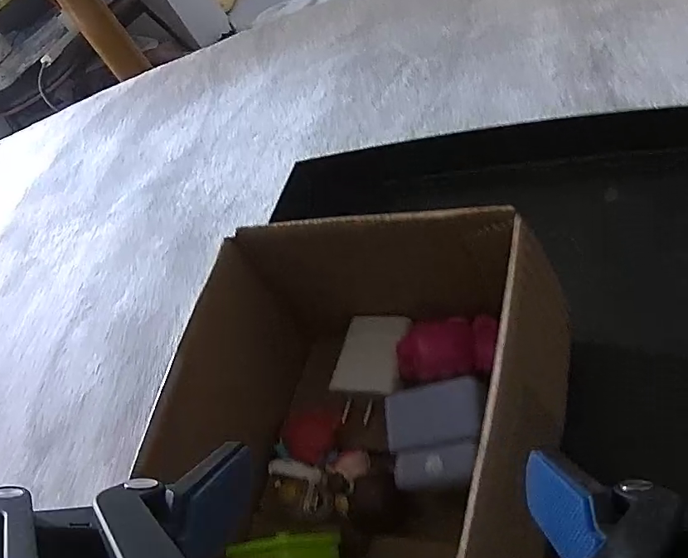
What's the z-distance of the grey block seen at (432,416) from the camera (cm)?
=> The camera is 24.1 centimeters from the grey block seen at (432,416).
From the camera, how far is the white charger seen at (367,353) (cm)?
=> Roughly 30.4 centimeters.
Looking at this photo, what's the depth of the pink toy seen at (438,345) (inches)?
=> About 10.9 inches from the camera.
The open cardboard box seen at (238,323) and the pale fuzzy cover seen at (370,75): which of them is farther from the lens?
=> My answer is the pale fuzzy cover.
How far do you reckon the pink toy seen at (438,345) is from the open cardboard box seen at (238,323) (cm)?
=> They're about 9.7 centimeters apart.
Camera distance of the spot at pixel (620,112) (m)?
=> Around 0.316 meters.
